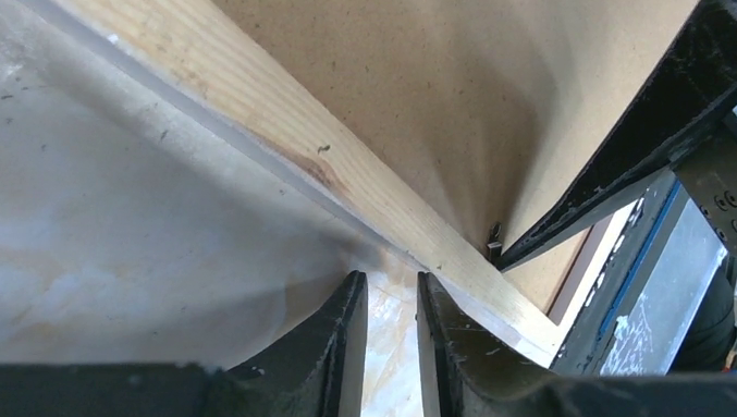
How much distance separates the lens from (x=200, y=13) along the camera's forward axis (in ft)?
0.28

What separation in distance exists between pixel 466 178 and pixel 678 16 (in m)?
0.20

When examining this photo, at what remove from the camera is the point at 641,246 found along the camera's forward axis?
38.8cm

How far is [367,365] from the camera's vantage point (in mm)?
171

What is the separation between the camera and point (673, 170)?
17.9cm

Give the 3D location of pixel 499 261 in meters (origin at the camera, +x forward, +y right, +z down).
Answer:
(0.188, 0.053, 0.022)

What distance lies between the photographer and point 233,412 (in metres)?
0.04

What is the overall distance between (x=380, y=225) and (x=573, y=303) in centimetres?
20.3

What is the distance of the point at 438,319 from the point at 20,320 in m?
0.08

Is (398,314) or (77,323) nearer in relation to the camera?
(77,323)

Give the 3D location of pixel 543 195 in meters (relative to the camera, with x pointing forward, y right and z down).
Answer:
(0.209, 0.079, -0.006)

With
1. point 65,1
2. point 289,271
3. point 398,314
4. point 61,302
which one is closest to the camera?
point 65,1

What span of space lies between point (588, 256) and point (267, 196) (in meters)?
0.22

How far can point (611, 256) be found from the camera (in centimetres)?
34.2

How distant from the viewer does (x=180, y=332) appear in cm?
11.3

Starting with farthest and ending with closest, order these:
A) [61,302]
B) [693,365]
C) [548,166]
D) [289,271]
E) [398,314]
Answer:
[693,365] > [548,166] > [398,314] > [289,271] > [61,302]

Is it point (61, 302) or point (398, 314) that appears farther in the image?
point (398, 314)

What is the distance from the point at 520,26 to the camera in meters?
0.16

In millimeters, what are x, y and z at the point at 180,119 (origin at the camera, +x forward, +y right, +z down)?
(98, -38, -18)

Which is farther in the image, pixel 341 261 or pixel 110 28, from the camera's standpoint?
pixel 341 261

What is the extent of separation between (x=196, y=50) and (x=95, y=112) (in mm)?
22

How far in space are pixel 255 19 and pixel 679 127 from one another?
0.11 metres

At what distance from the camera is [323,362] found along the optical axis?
0.08m
